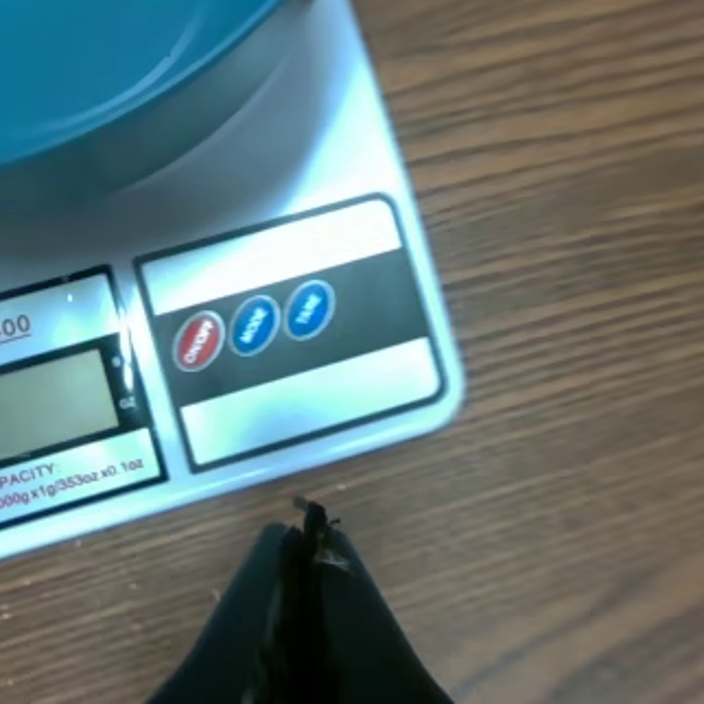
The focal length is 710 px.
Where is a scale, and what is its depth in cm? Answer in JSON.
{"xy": [108, 357], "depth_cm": 17.8}
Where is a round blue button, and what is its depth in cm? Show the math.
Location: (313, 298)
Edges: (310, 280), (310, 337)
Size in the image = 337 - 280 = 57 px
Actual size ≈ 1.4 cm
Depth = focal length · actual size / size in the image = 710 · 1.4 / 57 = 17.4 cm
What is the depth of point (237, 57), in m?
0.111
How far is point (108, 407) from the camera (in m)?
0.177
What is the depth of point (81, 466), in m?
0.175
